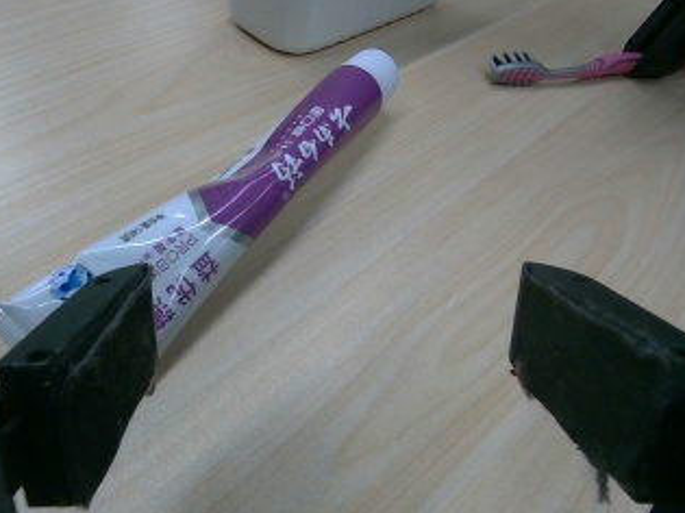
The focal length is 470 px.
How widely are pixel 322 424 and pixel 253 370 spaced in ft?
0.088

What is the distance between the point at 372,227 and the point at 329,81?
0.068 metres

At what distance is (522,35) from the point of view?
0.326 metres

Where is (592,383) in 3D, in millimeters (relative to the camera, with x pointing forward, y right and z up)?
(79, 40, -20)

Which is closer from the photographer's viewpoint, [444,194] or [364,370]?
[364,370]

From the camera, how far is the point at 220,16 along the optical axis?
28.6 cm

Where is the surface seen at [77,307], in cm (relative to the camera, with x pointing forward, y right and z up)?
(7.3, -4.3, -0.8)

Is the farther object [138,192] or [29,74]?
[29,74]

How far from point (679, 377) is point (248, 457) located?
0.338 ft

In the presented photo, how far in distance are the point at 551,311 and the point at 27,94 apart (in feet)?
0.794

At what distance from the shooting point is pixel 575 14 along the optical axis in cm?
36.1

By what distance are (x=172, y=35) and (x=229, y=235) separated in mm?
179

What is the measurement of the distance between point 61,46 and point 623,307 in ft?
0.927

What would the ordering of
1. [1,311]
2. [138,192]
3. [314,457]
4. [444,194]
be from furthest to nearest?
[444,194] > [138,192] > [314,457] > [1,311]

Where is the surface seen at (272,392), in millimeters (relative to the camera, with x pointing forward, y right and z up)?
(142, -21, -41)

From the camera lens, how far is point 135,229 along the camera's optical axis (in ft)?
0.462

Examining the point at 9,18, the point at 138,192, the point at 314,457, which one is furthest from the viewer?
the point at 9,18

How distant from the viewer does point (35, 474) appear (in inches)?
2.44

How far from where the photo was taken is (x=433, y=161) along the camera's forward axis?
22.6 centimetres

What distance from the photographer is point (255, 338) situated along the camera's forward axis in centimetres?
15.3

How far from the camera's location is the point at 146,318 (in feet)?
0.290

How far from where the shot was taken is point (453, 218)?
20.3 cm

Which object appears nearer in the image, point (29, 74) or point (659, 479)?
point (659, 479)
